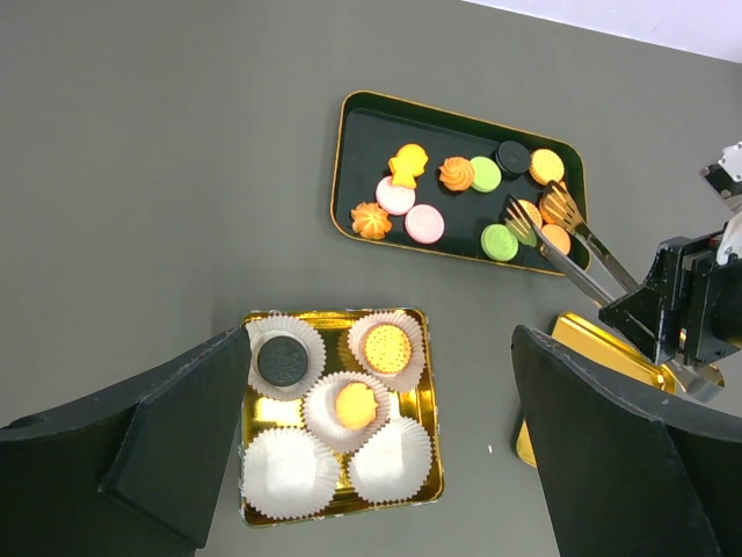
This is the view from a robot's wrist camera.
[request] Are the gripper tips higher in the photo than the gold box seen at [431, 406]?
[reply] Yes
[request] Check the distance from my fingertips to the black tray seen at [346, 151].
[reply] Roughly 39.5 centimeters
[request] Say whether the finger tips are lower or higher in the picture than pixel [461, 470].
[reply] Higher
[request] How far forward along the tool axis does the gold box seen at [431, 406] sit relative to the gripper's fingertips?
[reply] Roughly 9.7 centimeters
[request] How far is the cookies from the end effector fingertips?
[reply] Roughly 36.1 centimeters
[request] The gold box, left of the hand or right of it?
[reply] Right
